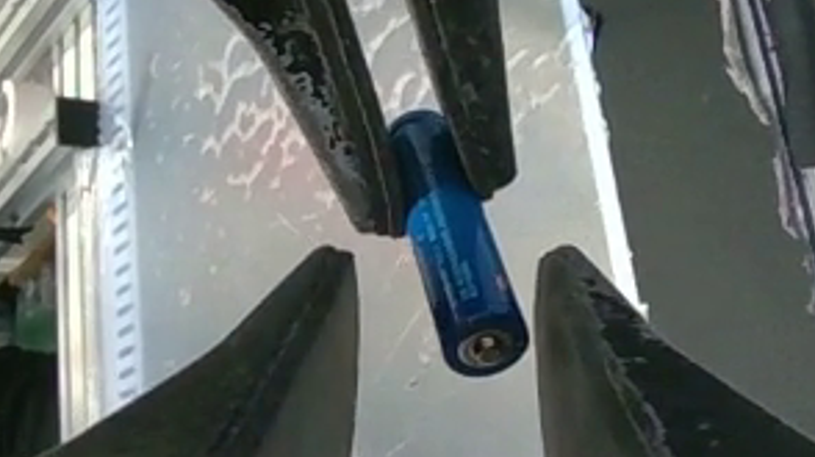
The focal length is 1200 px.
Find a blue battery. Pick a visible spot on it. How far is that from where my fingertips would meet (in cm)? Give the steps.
Where the fingertips would meet: pixel (445, 264), depth ≈ 14.9 cm
Blue battery: pixel (469, 294), depth ≈ 13.8 cm
Ahead = object depth - fingertip depth = 13.8 - 14.9 = -1.1 cm
Right of the fingertips ≈ 0.3 cm
Down from the fingertips ≈ 0.2 cm
Distance = sqrt(ahead^2 + right^2 + down^2) = sqrt((-1.1)^2 + 0.3^2 + 0.2^2) = 1.2 cm
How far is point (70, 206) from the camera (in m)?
0.71
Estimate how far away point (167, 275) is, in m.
0.59
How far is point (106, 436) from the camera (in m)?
0.09
